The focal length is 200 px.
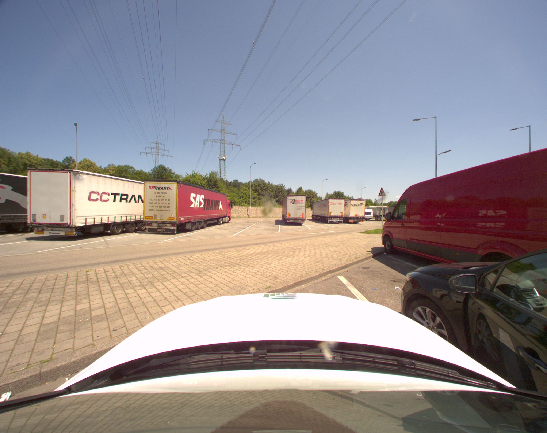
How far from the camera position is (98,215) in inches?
515

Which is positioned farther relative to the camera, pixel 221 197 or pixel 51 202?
pixel 221 197

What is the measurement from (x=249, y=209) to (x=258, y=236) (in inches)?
1382

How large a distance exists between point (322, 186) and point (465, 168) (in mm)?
65721

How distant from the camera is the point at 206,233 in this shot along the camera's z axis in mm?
16788

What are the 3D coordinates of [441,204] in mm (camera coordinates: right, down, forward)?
(4147, -263, 5166)

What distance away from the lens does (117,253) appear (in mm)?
8168

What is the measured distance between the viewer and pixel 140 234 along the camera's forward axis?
50.5 feet

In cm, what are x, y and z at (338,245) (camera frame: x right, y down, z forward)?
(278, 136, 929)

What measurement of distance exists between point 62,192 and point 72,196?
582 mm

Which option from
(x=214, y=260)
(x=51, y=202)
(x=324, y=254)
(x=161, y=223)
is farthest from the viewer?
(x=161, y=223)

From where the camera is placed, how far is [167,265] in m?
5.68

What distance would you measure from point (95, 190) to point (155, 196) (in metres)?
3.34

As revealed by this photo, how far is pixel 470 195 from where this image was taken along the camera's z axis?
4.33 meters

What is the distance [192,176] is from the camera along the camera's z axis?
1735 inches

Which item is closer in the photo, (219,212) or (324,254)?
(324,254)

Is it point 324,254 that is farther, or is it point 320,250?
point 320,250

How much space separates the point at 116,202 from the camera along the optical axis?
14397mm

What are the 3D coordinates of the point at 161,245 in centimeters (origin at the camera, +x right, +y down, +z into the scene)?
(-604, 154, 1065)

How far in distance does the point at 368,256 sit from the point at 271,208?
155 feet

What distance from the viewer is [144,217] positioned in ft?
56.1

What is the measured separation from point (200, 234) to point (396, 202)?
13.5m

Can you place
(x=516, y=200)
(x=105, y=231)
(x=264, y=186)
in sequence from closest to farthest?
(x=516, y=200), (x=105, y=231), (x=264, y=186)
